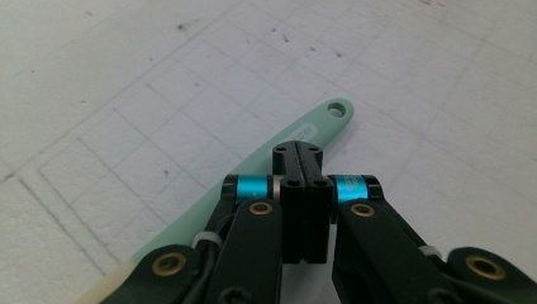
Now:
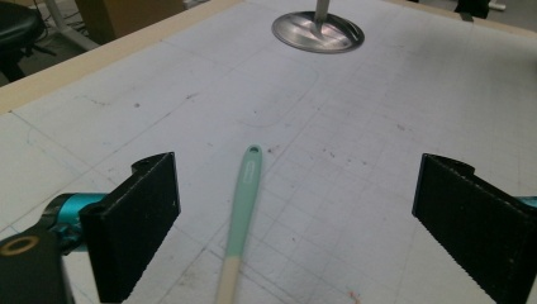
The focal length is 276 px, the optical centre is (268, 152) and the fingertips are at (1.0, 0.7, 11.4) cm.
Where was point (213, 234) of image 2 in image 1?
[36, 153]
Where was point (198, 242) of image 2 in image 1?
[7, 163]
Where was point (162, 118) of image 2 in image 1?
out of view
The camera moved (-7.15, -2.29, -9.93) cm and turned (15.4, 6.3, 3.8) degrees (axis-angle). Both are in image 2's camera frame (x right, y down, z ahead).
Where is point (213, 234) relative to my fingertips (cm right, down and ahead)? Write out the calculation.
Match in image 1: (36, 153)
Lens distortion: small
Without the rotation = (36, 153) rotated by (-15.4, -6.3, -3.8) degrees = (-32, 253)
Shift in x = -32 − 213 = -245 px
Pixels from centre = -32 − 268 = -300 px
Depth = (focal length × move right − pixels from centre × move ahead) ÷ shift = (276 × (-7.15) − (-300) × (-9.93)) ÷ (-245) = (-1973.4 − 2979) ÷ (-245) = -4952.4 ÷ (-245) = 20.2 cm
Right of the camera = (x − centre x) × depth ÷ focal length = (213 − 268) × 20.2 ÷ 276 = -4.0 cm
Down from the camera = (y − centre y) × depth ÷ focal length = (234 − 152) × 20.2 ÷ 276 = 6.0 cm
Offset = (right, down, depth) − fingertips = (-4.0, 6.0, 20.2) − (1.0, 0.7, 11.4) = (-5.0, 5.3, 8.8) cm
Between the fingers? no
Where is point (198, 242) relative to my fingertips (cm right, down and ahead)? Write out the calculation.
Match in image 1: (7, 163)
Lens distortion: small
Without the rotation = (7, 163) rotated by (-15.4, -6.3, -3.8) degrees = (-73, 269)
Shift in x = -73 − 198 = -271 px
Pixels from centre = -73 − 268 = -341 px
Depth = (focal length × move right − pixels from centre × move ahead) ÷ shift = (276 × (-7.15) − (-341) × (-9.93)) ÷ (-271) = (-1973.4 − 3386.13) ÷ (-271) = -5359.53 ÷ (-271) = 19.8 cm
Right of the camera = (x − centre x) × depth ÷ focal length = (198 − 268) × 19.8 ÷ 276 = -5.0 cm
Down from the camera = (y − centre y) × depth ÷ focal length = (242 − 152) × 19.8 ÷ 276 = 6.5 cm
Offset = (right, down, depth) − fingertips = (-5.0, 6.5, 19.8) − (1.0, 0.7, 11.4) = (-6.0, 5.8, 8.4) cm
Between the fingers? no
